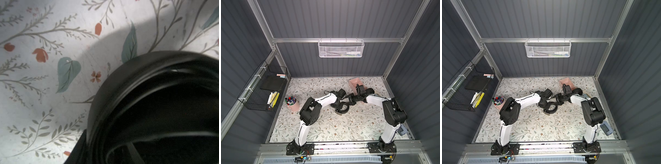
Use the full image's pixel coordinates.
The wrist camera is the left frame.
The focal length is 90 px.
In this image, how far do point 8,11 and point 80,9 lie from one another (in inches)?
2.08

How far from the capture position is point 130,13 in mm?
75

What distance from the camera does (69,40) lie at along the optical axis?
0.242 feet

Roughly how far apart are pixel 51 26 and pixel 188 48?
120 mm

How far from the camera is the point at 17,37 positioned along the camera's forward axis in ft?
0.22

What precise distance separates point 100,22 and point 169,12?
5.7 centimetres

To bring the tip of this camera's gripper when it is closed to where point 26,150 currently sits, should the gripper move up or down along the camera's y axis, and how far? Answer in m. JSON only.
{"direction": "down", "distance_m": 0.022}

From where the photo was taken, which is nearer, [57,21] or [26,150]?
[57,21]

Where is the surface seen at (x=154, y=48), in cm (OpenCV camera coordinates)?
(4.0, -2.8, 8.6)

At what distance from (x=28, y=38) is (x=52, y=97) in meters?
0.05

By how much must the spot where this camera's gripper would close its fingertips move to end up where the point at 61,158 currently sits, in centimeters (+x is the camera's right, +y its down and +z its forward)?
(-5.0, 3.6, 1.1)

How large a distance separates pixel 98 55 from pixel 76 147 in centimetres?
7.1

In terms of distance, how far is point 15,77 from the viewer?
0.07 m

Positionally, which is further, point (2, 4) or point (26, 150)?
point (26, 150)

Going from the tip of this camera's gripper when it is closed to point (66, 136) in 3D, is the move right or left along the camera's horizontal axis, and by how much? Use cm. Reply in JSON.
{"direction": "left", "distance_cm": 4.1}

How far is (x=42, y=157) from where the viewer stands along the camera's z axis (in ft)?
0.33

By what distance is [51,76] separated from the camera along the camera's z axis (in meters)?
0.08

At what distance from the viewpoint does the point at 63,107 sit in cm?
8.9

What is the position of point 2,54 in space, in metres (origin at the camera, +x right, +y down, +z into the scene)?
(-0.087, -0.021, 0.069)

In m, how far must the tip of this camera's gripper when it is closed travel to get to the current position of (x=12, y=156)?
0.11

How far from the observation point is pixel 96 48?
79 mm

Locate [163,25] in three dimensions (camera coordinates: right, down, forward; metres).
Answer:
(0.046, -0.045, 0.081)

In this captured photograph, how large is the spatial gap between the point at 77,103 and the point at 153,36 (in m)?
0.09

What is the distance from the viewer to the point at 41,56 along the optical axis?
7.4 centimetres
